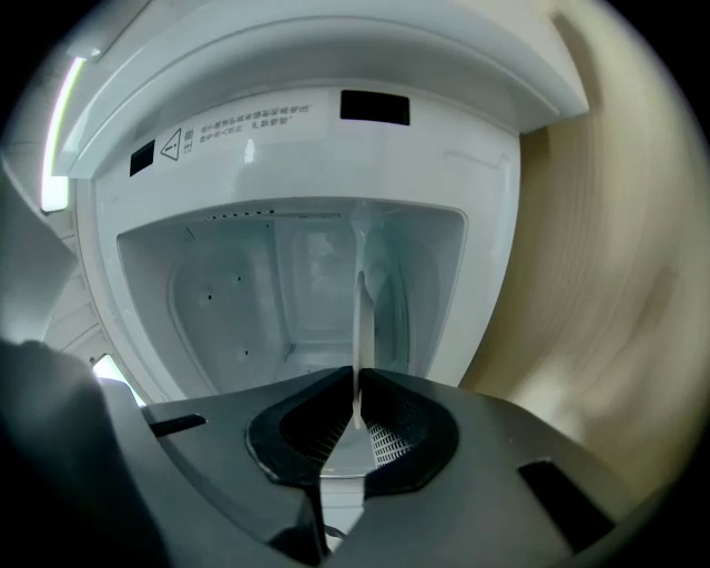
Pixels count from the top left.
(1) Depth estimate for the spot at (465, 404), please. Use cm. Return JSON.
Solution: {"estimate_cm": 5.2}
